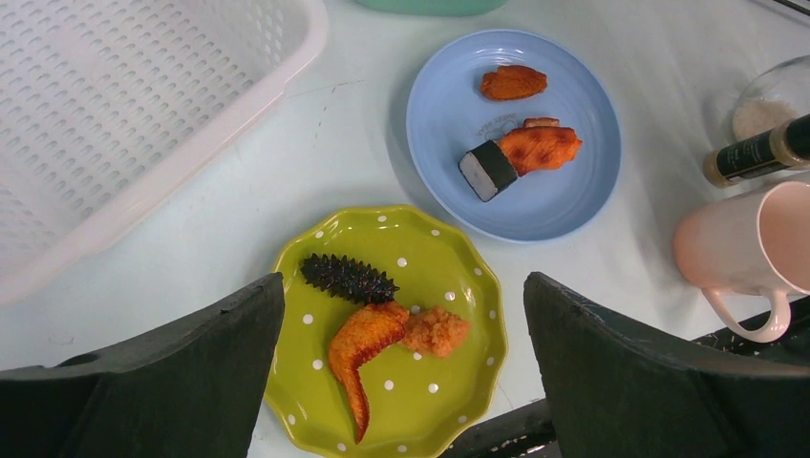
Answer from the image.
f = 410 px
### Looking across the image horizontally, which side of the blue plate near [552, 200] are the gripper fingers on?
left

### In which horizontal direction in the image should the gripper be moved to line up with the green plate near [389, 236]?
left

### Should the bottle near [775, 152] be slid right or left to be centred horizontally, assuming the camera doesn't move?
left

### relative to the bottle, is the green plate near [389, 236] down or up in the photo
down

